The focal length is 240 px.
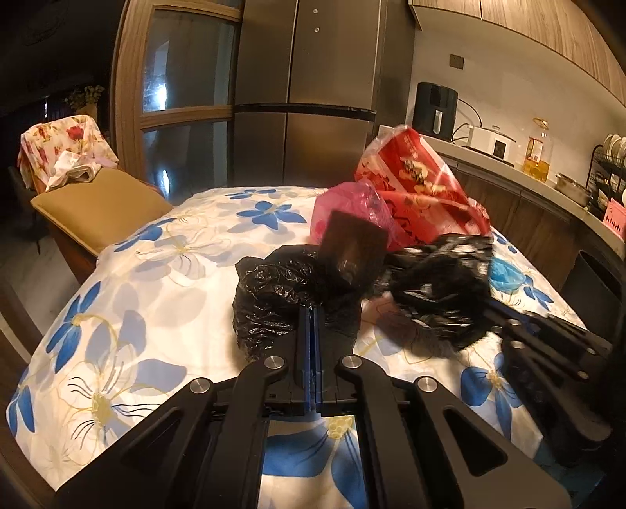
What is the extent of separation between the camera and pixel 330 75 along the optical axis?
724mm

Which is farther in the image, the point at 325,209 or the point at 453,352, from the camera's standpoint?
the point at 325,209

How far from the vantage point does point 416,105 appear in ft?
3.240

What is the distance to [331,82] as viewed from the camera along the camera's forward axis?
0.735m

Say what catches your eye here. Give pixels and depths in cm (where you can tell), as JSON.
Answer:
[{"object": "flowered tablecloth", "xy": [157, 282], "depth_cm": 18.6}, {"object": "counter", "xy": [520, 176]}, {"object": "crumpled black trash bag", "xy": [282, 298], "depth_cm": 12.5}, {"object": "dark bin", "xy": [595, 282]}, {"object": "pink bag", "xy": [352, 208]}, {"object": "fridge", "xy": [305, 98], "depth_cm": 81.7}]

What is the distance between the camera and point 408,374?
0.150m

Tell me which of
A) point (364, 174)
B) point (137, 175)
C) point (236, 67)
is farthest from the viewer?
point (236, 67)

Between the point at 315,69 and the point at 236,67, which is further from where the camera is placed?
the point at 236,67

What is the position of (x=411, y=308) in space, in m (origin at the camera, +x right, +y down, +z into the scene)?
(0.073, 0.038, 0.163)

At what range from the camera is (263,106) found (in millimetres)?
929

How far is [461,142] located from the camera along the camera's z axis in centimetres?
103.1

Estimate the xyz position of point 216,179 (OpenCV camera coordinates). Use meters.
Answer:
(-0.535, -0.430, 1.244)

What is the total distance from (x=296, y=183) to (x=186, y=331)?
952mm

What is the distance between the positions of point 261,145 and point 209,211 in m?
0.825

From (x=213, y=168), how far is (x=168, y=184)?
0.290 meters

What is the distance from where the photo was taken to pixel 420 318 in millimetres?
159

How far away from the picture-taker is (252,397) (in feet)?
0.200

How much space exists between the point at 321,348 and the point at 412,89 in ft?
5.140
